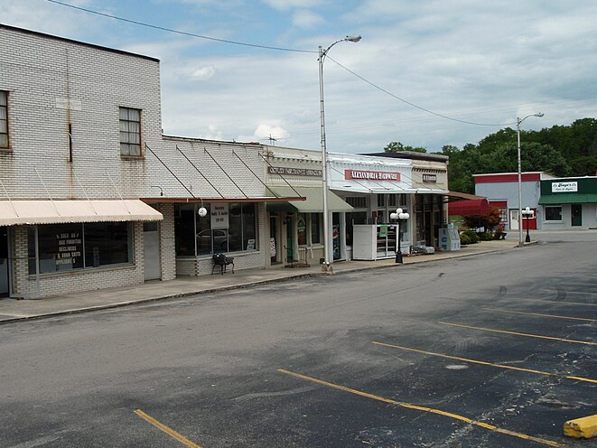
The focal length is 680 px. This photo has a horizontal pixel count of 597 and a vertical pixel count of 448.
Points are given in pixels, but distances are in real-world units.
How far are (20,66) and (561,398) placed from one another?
666 inches

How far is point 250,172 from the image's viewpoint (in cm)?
2756

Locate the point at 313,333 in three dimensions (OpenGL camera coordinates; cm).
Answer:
(29, -209, -1288)

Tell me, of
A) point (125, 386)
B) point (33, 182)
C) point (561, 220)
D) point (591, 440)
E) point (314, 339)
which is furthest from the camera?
point (561, 220)

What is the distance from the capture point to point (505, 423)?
7303mm

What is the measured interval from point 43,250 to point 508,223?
2337 inches

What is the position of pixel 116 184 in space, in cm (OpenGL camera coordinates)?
(-591, 128, -2190)

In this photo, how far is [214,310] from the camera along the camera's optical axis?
1669 centimetres

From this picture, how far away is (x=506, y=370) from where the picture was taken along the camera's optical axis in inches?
383

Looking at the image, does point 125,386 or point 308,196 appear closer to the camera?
point 125,386

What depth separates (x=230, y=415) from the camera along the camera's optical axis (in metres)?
7.68

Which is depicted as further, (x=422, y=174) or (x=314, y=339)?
(x=422, y=174)

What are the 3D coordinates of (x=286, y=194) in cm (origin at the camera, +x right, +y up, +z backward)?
(-49, 123, -2829)

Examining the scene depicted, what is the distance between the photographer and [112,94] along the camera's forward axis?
22.0m

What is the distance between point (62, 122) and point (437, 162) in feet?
88.5

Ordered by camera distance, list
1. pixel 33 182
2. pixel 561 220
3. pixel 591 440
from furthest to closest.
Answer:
pixel 561 220 → pixel 33 182 → pixel 591 440

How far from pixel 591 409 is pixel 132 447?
16.7 feet

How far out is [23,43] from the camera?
63.2ft

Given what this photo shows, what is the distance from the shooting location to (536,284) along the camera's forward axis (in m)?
20.8

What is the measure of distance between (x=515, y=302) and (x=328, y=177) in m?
15.6

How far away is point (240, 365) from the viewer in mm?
10220

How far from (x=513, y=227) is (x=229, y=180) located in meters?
51.2

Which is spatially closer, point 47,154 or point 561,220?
point 47,154
